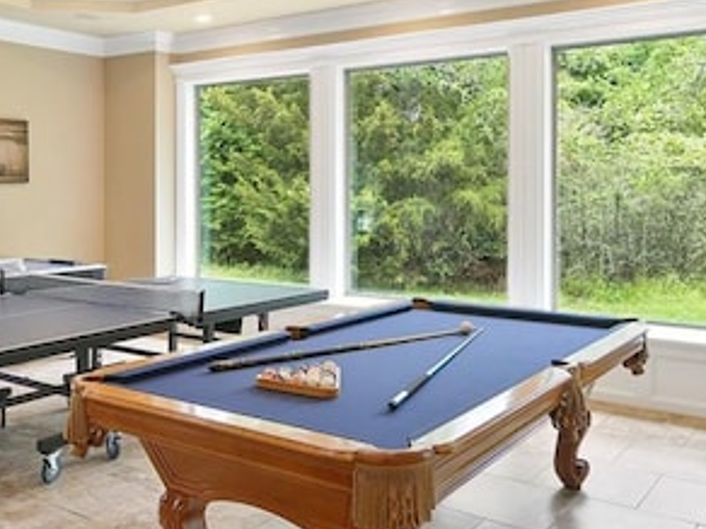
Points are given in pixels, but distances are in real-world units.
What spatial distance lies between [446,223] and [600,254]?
4.17 feet

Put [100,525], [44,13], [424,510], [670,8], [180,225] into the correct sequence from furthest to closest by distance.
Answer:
[180,225], [44,13], [670,8], [100,525], [424,510]

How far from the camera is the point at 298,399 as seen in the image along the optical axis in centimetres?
253

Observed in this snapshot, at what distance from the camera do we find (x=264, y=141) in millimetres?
7763

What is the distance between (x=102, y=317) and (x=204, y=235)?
13.2ft

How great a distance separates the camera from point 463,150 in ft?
21.5

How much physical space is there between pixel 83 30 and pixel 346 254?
3343 millimetres

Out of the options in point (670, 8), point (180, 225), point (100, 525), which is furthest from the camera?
point (180, 225)

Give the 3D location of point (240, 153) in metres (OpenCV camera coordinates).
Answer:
(-1.10, -1.06, 7.94)

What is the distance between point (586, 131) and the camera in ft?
19.7

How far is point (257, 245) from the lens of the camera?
7.82 meters

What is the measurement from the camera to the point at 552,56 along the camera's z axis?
609 centimetres

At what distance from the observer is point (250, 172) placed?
788 cm

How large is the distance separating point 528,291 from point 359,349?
3.02 metres

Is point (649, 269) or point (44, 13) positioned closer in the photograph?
point (649, 269)

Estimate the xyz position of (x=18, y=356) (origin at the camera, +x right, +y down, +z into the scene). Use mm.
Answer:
(-1455, 401, 3455)

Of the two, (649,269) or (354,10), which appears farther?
(354,10)

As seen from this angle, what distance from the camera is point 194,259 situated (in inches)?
320

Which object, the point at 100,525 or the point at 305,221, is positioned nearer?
the point at 100,525

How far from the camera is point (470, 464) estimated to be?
87.4 inches

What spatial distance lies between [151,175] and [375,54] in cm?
258

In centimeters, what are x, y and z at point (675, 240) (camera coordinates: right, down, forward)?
(220, -15, 570)

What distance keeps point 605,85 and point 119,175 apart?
4755mm
